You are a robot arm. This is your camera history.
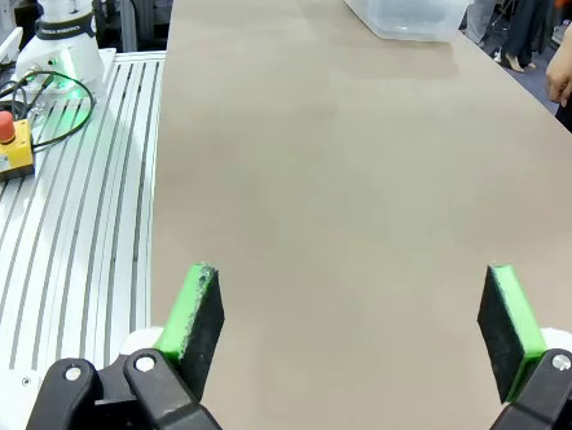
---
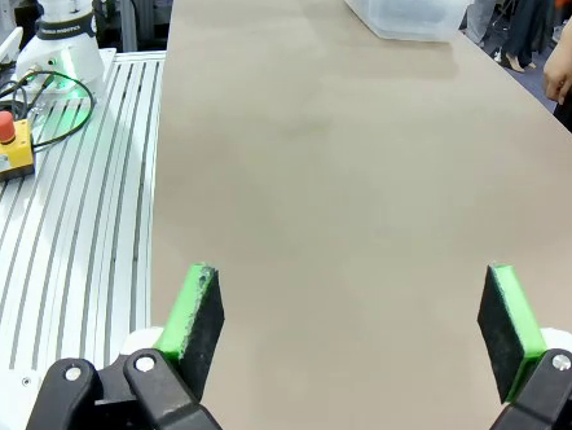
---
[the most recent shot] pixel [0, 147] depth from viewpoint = 64.9 centimeters
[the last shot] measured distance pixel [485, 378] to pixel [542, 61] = 373.5 centimeters
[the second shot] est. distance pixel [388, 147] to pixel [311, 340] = 28.8 centimeters
